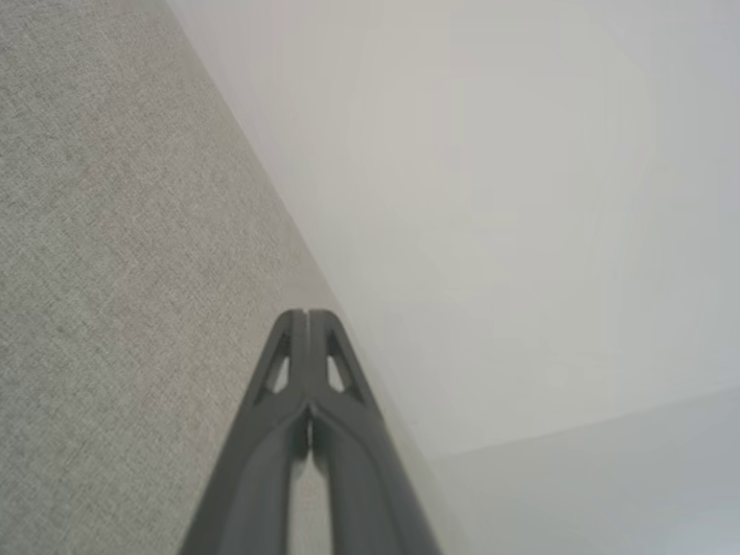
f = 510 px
From the camera's viewpoint, the closer of pixel (489, 376) and pixel (131, 517) is pixel (131, 517).
Taking depth into account, pixel (561, 93) and pixel (130, 499) are 21.8 inches apart.
Pixel (345, 222) appears at a camera distance of 26.5 inches.
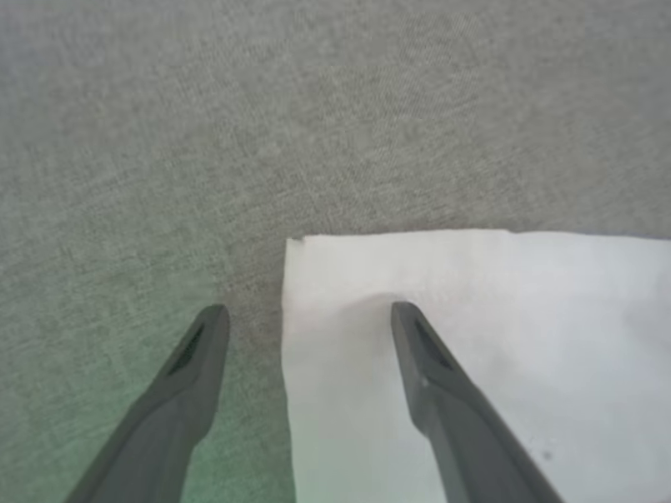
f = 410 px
Taking depth into account, pixel (409, 188) and pixel (48, 355) are 4.9 inches apart.
Pixel (504, 233) appears at a camera distance of 5.1 inches.
